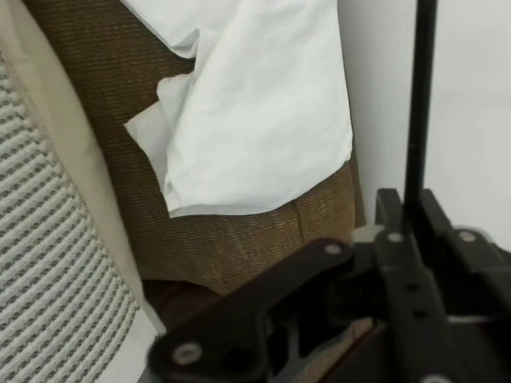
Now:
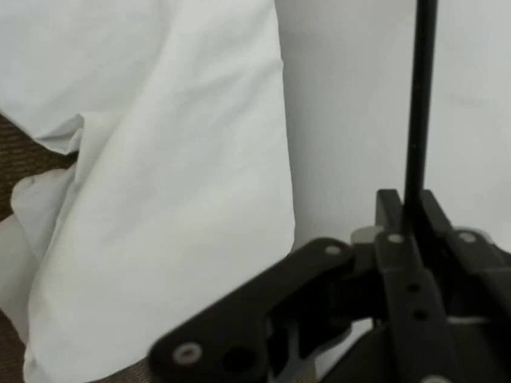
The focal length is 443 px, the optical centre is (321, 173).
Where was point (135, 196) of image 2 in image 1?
[230, 87]
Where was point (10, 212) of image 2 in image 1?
[157, 99]
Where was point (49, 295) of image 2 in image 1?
[178, 144]
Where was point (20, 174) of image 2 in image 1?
[162, 75]
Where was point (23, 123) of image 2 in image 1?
[164, 36]
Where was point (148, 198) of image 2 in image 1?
[239, 90]
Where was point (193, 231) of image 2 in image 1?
[270, 121]
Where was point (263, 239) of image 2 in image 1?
[325, 139]
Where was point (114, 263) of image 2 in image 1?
[217, 131]
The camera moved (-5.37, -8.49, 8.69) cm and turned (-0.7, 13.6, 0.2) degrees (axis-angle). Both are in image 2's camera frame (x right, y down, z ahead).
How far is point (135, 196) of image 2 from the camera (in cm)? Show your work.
Same point in image 1: (230, 87)
Lens distortion: small
With the camera's turn undone = (230, 87) rotated by (0.7, -13.6, -0.2) degrees = (112, 75)
Shift in y = 75 - 196 = -121 px
Pixels from centre = 75 - 173 = -98 px
Depth = (focal length * move down - pixels from centre * move ahead) / shift = (443 * (-8.49) - (-98) * 8.69) / (-121) = (-3761.07 - (-851.62)) / (-121) = -2909.45 / (-121) = 24.0 cm
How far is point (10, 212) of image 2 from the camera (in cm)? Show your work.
Same point in image 1: (157, 99)
Lens distortion: small
With the camera's turn undone = (157, 99) rotated by (0.7, -13.6, -0.2) degrees = (22, 84)
Shift in y = 84 - 212 = -128 px
Pixels from centre = 84 - 173 = -89 px
Depth = (focal length * move down - pixels from centre * move ahead) / shift = (443 * (-8.49) - (-89) * 8.69) / (-128) = (-3761.07 - (-773.41)) / (-128) = -2987.66 / (-128) = 23.3 cm
